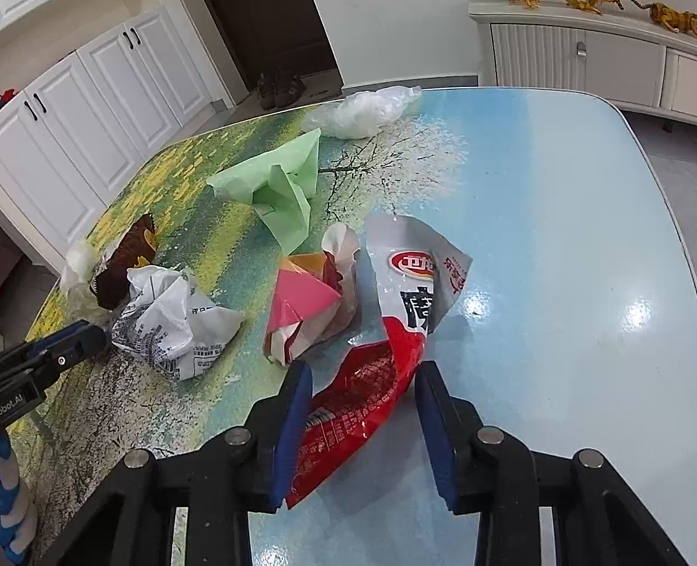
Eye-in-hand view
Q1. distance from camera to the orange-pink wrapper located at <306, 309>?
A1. ~0.134 m.

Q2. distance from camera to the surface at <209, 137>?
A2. ~0.385 m.

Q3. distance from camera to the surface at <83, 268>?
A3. ~0.271 m.

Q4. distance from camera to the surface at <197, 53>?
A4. ~1.707 m.

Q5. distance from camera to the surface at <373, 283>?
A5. ~0.164 m.

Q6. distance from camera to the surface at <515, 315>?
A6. ~0.133 m.

